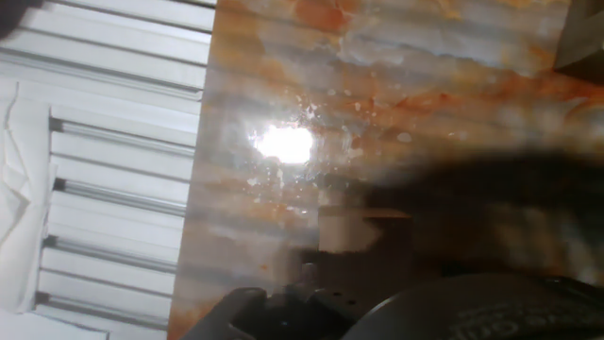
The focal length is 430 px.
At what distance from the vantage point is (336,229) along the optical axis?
26.7cm

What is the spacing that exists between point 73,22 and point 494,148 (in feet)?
1.110

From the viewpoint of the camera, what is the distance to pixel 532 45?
1.074ft

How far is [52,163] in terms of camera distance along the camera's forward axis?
332mm

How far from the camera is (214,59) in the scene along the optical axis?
1.083ft

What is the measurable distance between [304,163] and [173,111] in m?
0.109

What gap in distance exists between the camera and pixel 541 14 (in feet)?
1.076

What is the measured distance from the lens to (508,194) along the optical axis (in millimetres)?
326

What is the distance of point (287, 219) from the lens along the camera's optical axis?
12.96 inches

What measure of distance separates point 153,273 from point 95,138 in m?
0.114

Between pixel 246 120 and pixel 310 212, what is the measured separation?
0.286 ft

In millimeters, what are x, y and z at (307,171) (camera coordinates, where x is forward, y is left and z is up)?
(329, 1, 0)

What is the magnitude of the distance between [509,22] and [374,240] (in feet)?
0.666

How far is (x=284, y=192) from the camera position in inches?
12.96

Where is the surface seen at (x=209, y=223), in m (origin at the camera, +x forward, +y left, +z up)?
(0.331, 0.076, -0.040)

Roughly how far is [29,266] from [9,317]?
0.045 meters

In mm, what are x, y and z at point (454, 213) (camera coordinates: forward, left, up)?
(327, -112, -32)

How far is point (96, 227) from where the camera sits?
333 millimetres
